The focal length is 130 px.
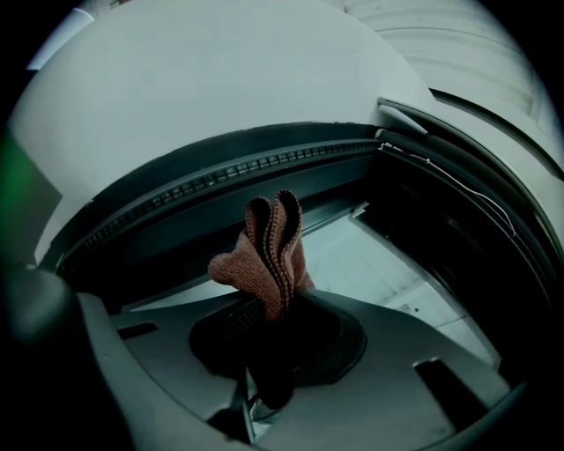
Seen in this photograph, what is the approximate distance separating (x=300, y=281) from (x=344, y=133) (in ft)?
0.938

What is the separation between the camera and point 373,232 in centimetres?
39.2

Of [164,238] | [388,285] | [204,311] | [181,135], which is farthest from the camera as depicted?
[388,285]

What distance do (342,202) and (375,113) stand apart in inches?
9.66

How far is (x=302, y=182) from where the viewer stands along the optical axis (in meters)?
0.216

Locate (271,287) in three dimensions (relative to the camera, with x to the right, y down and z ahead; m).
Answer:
(-0.008, 0.044, 0.084)

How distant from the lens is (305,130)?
196 millimetres

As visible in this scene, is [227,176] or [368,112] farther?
[368,112]

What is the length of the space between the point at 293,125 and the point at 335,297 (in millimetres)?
231

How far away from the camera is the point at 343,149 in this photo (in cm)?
21.4

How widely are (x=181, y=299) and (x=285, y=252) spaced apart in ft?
1.102

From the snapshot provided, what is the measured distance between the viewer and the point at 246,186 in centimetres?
17.4

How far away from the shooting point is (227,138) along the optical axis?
0.156 metres

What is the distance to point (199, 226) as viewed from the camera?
0.175 m

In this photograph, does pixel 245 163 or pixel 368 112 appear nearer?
pixel 245 163

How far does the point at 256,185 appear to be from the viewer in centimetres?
18.0

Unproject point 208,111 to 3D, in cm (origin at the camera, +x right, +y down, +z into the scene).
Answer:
(-9.4, -13.9, 12.4)

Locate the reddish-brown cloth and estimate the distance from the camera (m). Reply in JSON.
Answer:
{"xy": [265, 251], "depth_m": 0.093}
